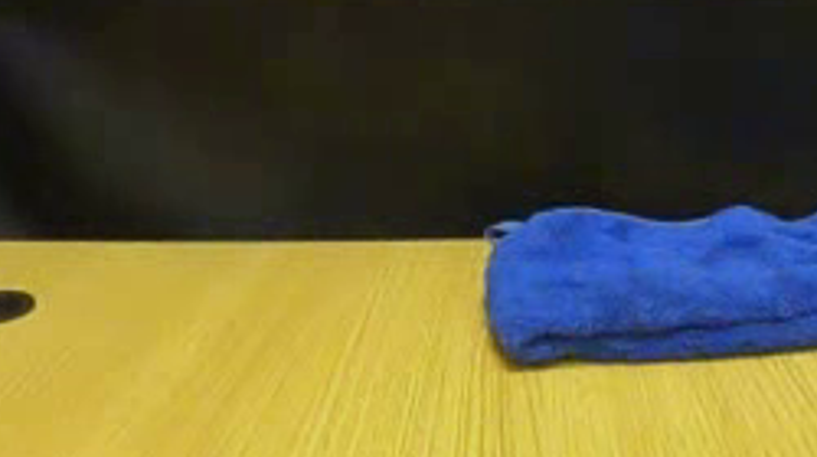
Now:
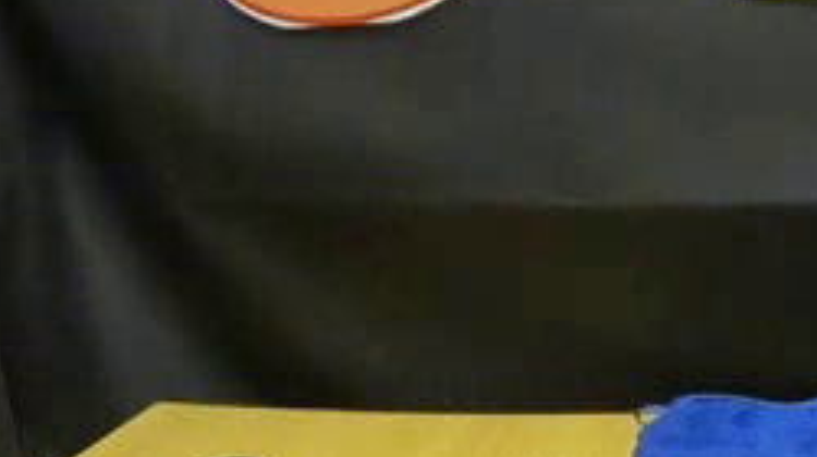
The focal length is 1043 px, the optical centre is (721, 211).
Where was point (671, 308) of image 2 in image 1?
[528, 111]
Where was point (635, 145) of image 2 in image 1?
out of view
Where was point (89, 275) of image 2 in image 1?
out of view
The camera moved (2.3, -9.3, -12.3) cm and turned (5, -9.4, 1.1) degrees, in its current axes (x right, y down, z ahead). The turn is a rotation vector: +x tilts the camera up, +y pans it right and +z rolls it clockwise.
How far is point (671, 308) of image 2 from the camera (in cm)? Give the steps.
Same point in image 1: (528, 111)
Lens distortion: too large to triangulate
Depth ≈ 76.2 cm
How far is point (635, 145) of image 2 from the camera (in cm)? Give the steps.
Same point in image 1: out of view, so can't triangulate
Depth ≈ 74.6 cm
